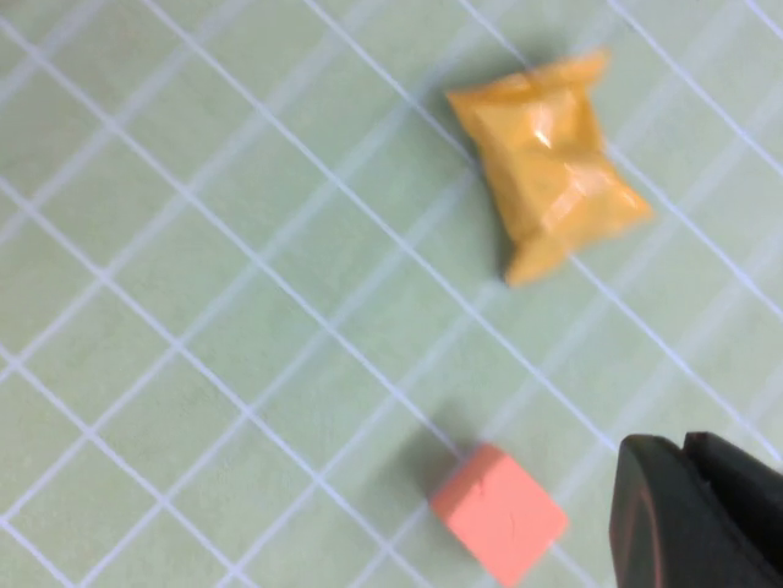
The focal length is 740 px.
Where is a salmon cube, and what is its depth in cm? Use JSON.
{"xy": [497, 512], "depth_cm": 27.4}
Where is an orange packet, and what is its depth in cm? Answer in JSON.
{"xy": [543, 159], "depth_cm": 28.9}
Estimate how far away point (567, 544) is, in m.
0.309
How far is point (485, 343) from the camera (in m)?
0.313
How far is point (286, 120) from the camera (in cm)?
31.2
